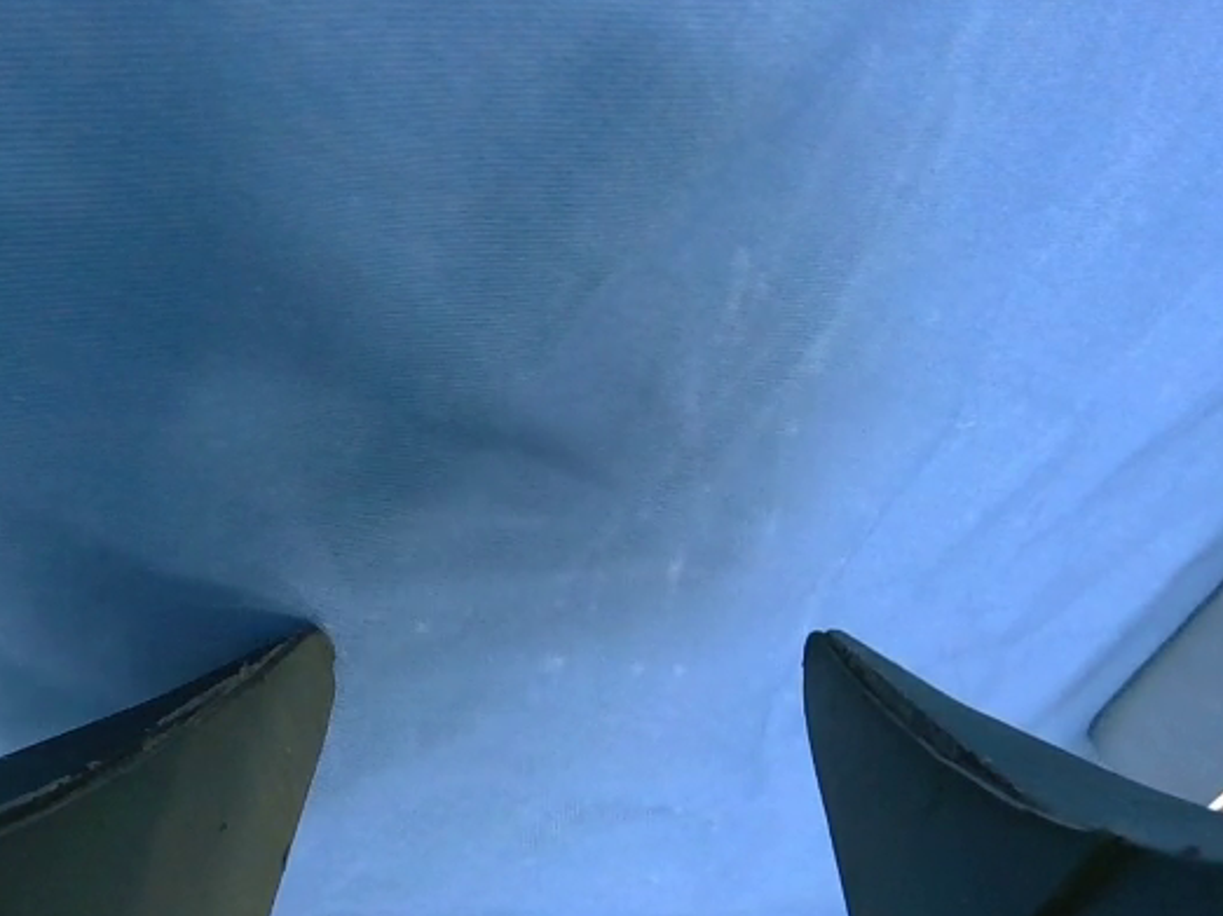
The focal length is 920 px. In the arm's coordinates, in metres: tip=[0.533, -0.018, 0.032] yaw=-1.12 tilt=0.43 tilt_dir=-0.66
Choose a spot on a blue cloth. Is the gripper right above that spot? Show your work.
Blue cloth: pixel (575, 336)
Where the gripper would land: (532, 591)
Gap right in the image ≈ 0.008 m
Gap up in the image ≈ 0.048 m
Image right, in the arm's axes = (cos(yaw), sin(yaw)) = (cos(-1.12), sin(-1.12)) = (0.436, -0.900)
Image up, in the arm's axes = (-sin(yaw), cos(yaw)) = (0.900, 0.436)
Move = gap right × image right + gap up × image up = 0.008 × (0.436, -0.900) + 0.048 × (0.900, 0.436) = (0.047, 0.014) m
Target = tip + move = (0.533, -0.018) + (0.047, 0.014) = (0.580, -0.004) m
Distance to move = √(0.047² + 0.014²) = 0.049 m
Lined up (within 0.02 m)? 0.049 ≥ 0.02, so no
